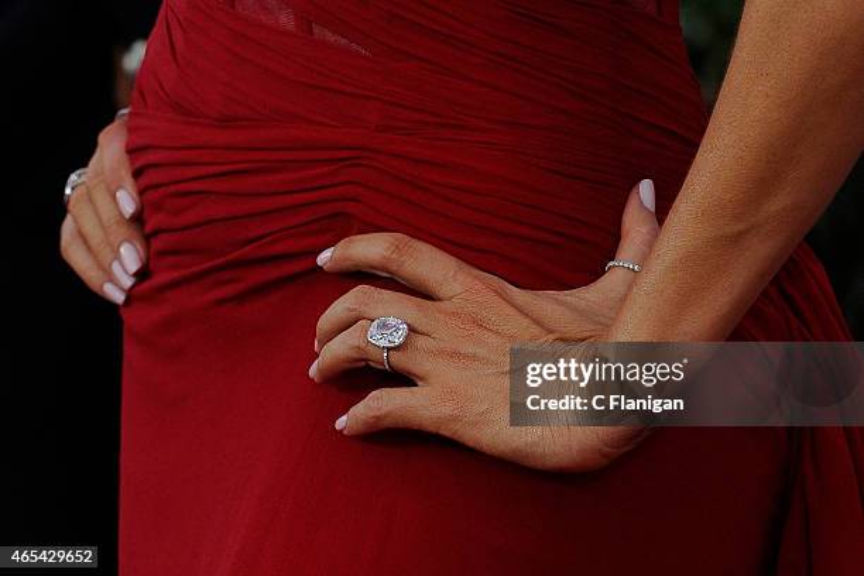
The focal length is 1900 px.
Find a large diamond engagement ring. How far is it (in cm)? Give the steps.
Pixel: (387, 335)
Endpoints: (384, 367), (391, 316)
Apparent size = sqrt((391 - 384)^2 + (367 - 316)^2) = 51 px
True size: about 2.3 cm
Depth = focal length * true size / apparent size = 1900 * 2.3 / 51 = 85.7 cm
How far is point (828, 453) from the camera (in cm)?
89.5
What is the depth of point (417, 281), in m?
0.867
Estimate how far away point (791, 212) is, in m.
0.810
